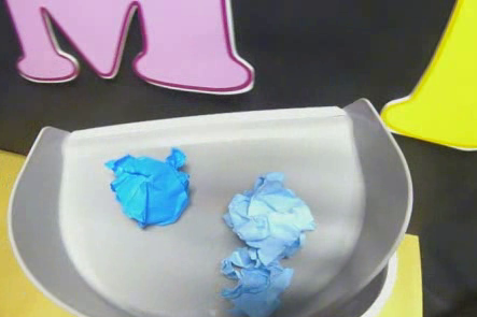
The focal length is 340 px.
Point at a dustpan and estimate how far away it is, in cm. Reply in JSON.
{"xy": [209, 224], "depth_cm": 17.6}
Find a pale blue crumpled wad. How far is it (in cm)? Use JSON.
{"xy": [265, 240], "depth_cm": 16.4}
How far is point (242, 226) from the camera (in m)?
0.17
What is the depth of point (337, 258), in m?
0.15
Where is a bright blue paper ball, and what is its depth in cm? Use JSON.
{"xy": [150, 188], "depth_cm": 18.3}
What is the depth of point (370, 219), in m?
0.15
